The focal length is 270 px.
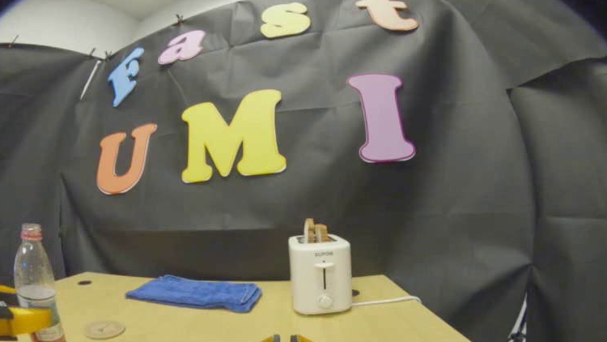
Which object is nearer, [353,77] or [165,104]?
[353,77]

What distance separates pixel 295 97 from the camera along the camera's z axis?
0.787 m

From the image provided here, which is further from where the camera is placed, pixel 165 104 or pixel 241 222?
pixel 165 104

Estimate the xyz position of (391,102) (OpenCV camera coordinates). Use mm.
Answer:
(244, -228, 681)

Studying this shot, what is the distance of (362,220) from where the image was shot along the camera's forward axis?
682 millimetres

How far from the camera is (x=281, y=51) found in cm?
85.8

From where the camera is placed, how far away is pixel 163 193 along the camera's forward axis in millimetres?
791

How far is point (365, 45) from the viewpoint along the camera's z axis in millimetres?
771

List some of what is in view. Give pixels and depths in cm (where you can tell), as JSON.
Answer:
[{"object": "white toaster", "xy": [320, 272], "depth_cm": 45.2}, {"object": "folded blue cloth", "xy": [193, 292], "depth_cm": 53.4}, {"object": "bottle", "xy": [31, 275]}, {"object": "round coaster", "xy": [104, 330], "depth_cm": 28.4}]

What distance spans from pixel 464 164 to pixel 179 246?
0.897m

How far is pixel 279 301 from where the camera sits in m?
0.529

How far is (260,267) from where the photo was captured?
695 millimetres

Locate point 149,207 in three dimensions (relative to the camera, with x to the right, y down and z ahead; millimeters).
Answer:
(-538, 121, 780)

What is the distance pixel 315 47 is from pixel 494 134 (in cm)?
65.5

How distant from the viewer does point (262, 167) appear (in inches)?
29.81

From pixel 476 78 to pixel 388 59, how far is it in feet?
0.942

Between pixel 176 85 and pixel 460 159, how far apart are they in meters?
1.032
